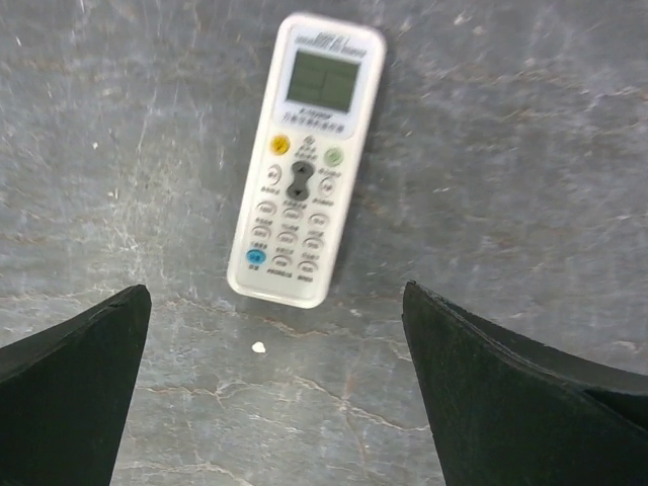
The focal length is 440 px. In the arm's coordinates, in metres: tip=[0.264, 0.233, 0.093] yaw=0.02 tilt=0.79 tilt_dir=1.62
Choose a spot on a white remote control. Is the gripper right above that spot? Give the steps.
White remote control: pixel (329, 51)
Going straight down, the gripper lands at: (279, 268)
Gap right in the picture ≈ 0.023 m
Gap up in the picture ≈ 0.099 m
Picture right, in the arm's axes = (cos(yaw), sin(yaw)) = (cos(0.02), sin(0.02)) = (1.000, 0.020)
Picture up, in the arm's axes = (-sin(yaw), cos(yaw)) = (-0.020, 1.000)
Move = gap right · picture right + gap up · picture up = 0.023 · (1.000, 0.020) + 0.099 · (-0.020, 1.000) = (0.021, 0.099) m
Target = tip + move = (0.264, 0.233) + (0.021, 0.099) = (0.285, 0.332) m
Distance to move = √(0.021² + 0.099²) = 0.101 m
Lined up (within 0.02 m)? 0.101 ≥ 0.02, so no
